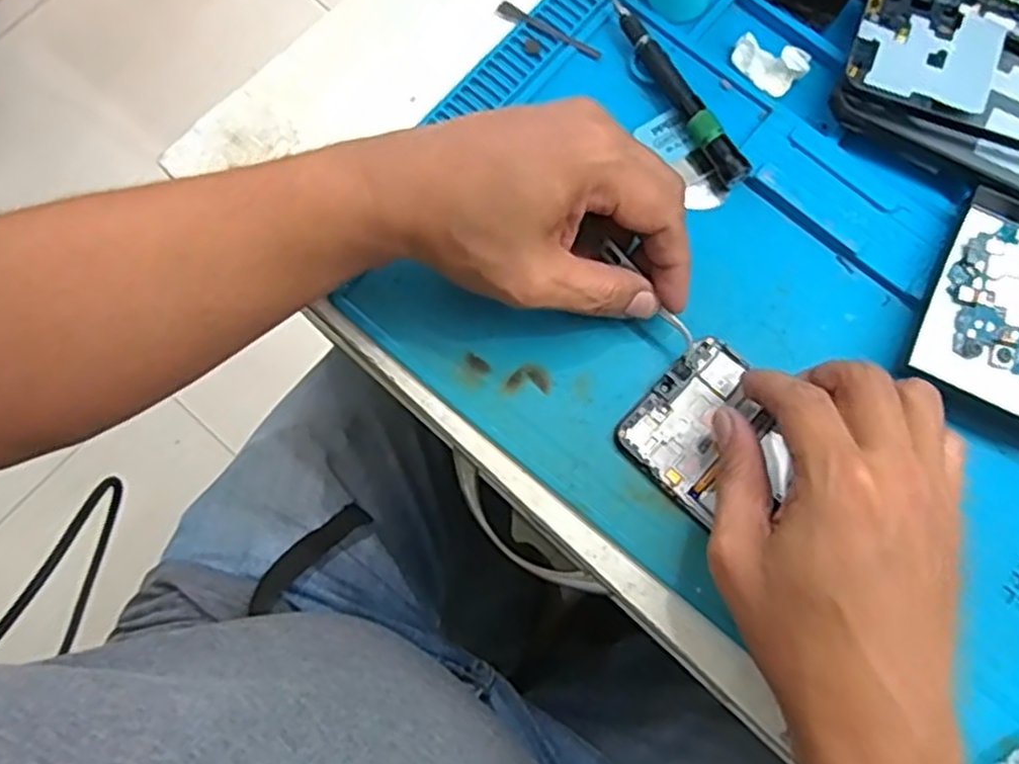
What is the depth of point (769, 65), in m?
0.397
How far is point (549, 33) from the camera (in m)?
0.409
